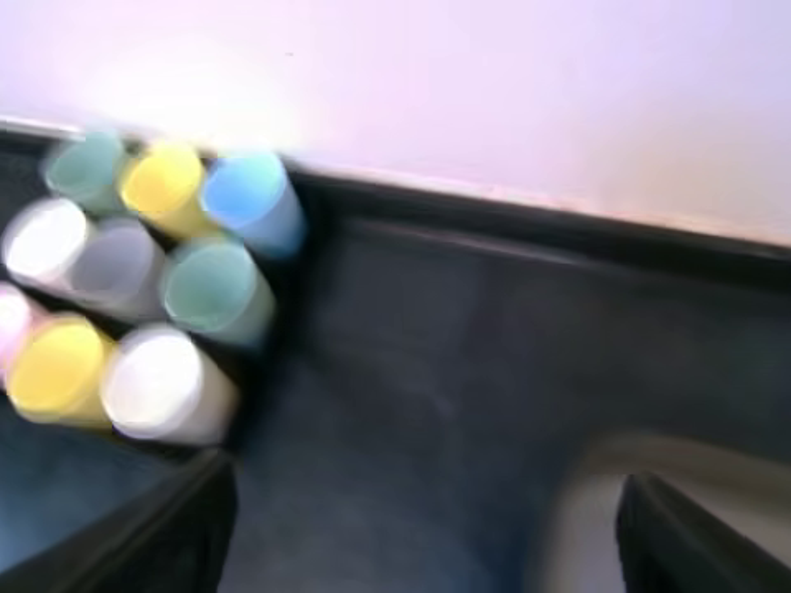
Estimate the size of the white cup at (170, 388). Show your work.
True size ≈ 9.3 cm
Endpoints: (109, 369), (233, 408)
Apparent size = √((233 - 109)² + (408 - 369)²) = 130 px
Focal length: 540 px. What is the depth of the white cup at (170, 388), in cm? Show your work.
Depth = focal length × true size / apparent size = 540 × 9.3 / 130 = 38.6 cm
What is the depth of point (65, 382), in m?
0.400
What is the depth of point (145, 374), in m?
0.390
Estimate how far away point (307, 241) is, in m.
0.481
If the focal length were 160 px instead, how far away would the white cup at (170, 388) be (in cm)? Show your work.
Depth = focal length × true size / apparent size = 160 × 9.3 / 130 = 11.4 cm
